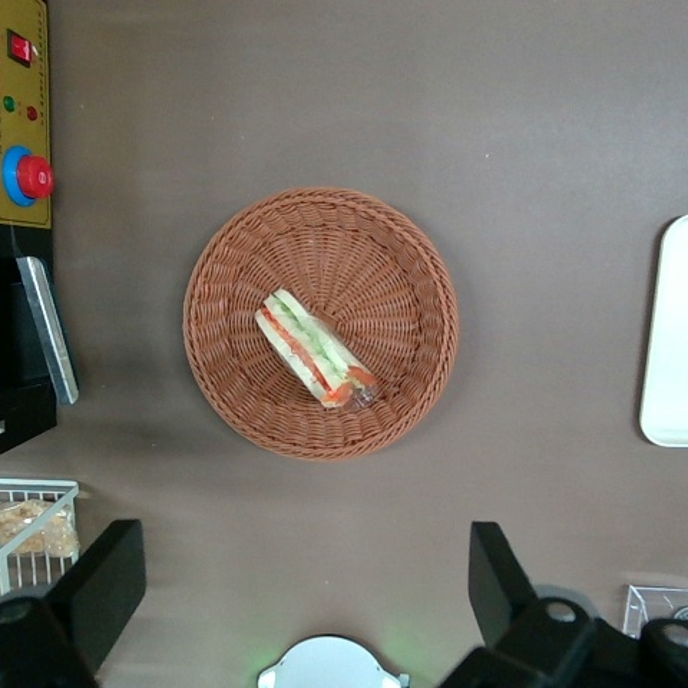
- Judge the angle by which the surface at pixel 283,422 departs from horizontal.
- 47°
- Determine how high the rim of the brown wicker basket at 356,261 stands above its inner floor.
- 4.4 centimeters
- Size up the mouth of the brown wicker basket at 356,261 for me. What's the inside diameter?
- 27.5 centimeters
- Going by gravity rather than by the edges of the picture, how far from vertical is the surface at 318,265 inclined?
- 89°
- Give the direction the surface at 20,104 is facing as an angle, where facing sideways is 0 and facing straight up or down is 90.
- 1°
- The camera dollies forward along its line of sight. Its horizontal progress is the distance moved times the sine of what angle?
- 11°
